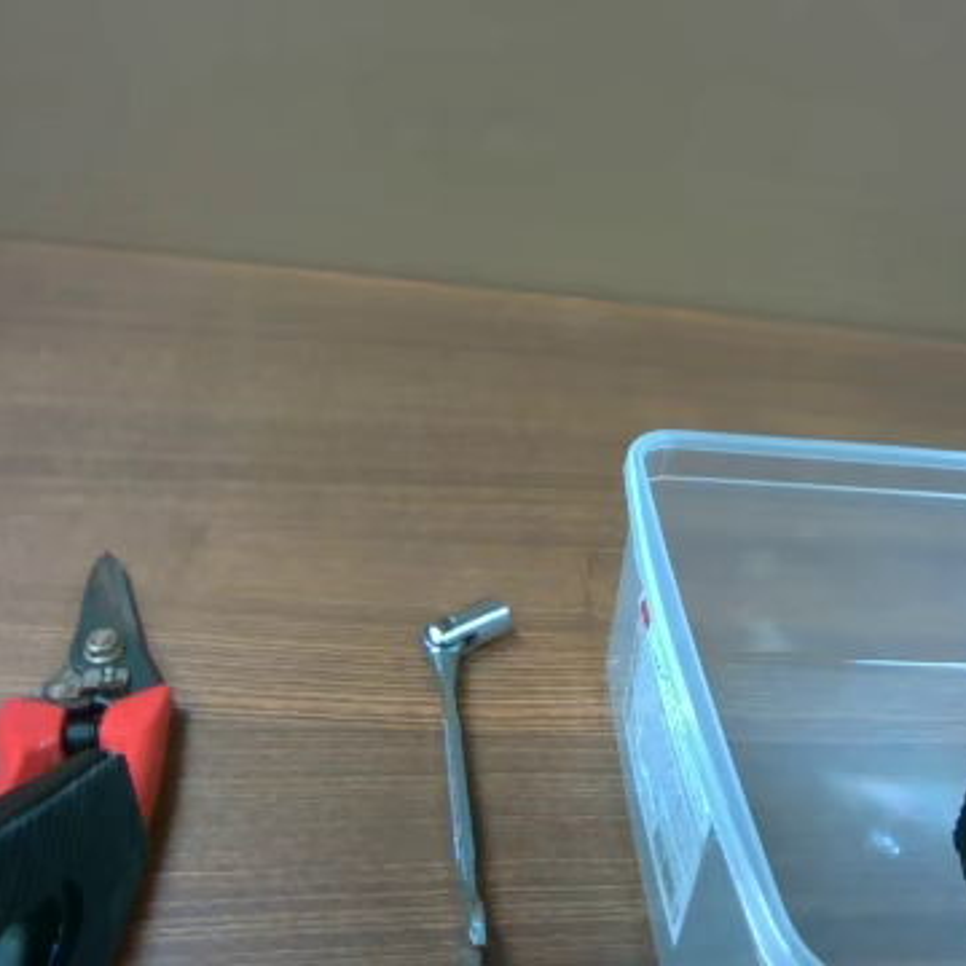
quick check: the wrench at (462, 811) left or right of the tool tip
left
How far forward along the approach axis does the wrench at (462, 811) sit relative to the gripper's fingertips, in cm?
approx. 12.9 centimeters
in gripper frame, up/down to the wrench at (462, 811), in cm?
13.9 centimeters down
